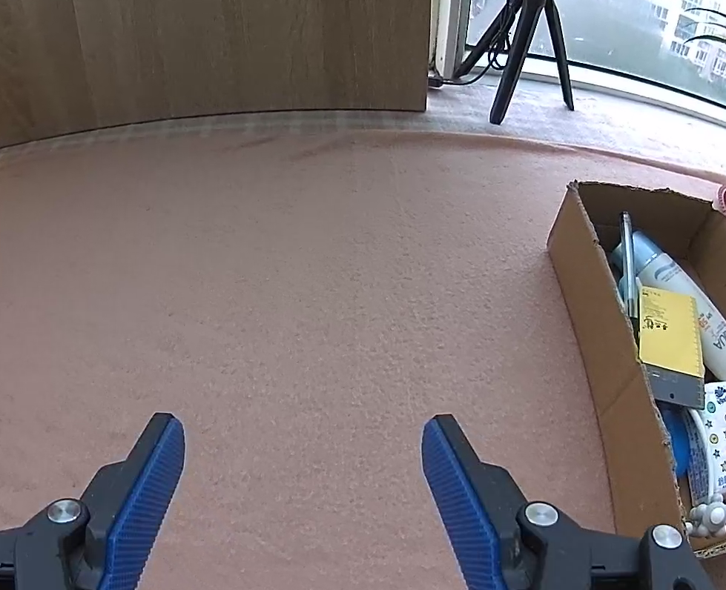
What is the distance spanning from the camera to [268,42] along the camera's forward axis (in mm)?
414

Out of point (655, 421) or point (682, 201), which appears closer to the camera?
point (655, 421)

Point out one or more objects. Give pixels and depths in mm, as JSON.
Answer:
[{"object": "cardboard box", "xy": [596, 308], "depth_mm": 261}, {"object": "desk", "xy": [262, 271], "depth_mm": 317}]

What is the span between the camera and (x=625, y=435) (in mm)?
217

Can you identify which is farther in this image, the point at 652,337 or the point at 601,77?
the point at 601,77

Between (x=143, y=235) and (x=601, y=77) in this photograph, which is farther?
(x=601, y=77)

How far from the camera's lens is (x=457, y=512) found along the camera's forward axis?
88 millimetres

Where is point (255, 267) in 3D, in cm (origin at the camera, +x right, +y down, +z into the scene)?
(-7.6, -1.9, 31.9)

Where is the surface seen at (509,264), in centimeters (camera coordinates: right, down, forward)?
(11.1, -2.3, 33.3)

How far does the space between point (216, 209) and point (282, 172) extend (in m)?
0.070

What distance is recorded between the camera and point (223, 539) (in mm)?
203

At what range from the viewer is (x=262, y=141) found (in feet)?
1.382

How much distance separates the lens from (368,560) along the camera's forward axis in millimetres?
202

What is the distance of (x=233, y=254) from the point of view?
0.326m

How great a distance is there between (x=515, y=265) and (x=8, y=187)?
0.515 metres

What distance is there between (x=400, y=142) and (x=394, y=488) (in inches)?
12.47

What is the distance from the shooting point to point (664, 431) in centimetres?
18.2

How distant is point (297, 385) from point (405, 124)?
1.035ft
